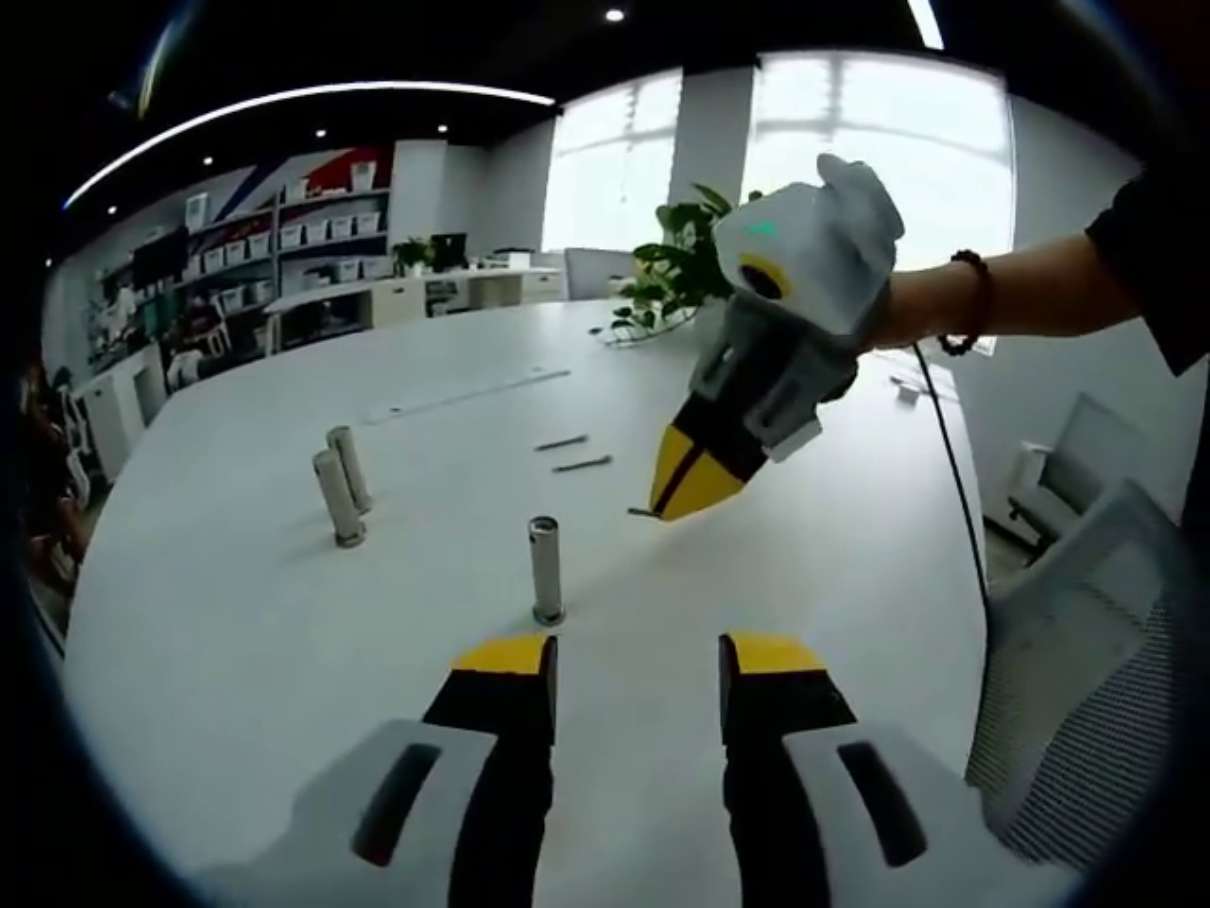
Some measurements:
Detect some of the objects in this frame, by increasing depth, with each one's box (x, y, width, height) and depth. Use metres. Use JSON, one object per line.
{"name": "silver metal cylinder", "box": [527, 516, 38, 110], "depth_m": 0.196}
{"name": "silver metal cylinder", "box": [312, 450, 53, 99], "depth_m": 0.218}
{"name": "silver metal cylinder", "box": [327, 426, 45, 89], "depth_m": 0.224}
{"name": "green potted plant", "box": [611, 183, 123, 157], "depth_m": 0.748}
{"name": "green potted plant", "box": [391, 236, 42, 40], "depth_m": 2.638}
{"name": "black computer monitor", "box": [431, 233, 36, 39], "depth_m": 3.091}
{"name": "white storage box", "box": [350, 161, 26, 32], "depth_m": 3.221}
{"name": "white storage box", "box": [331, 216, 23, 24], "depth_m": 3.355}
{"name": "white storage box", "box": [337, 259, 24, 25], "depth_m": 3.633}

